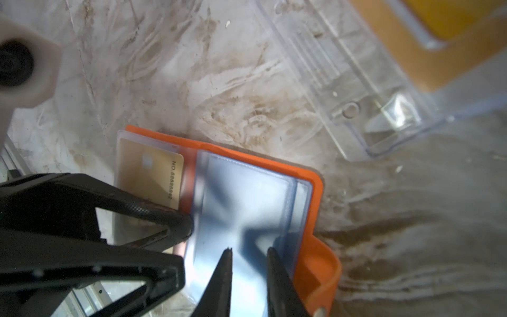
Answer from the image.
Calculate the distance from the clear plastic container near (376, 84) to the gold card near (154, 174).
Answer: About 13.2 cm
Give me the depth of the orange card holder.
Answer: About 8.7 cm
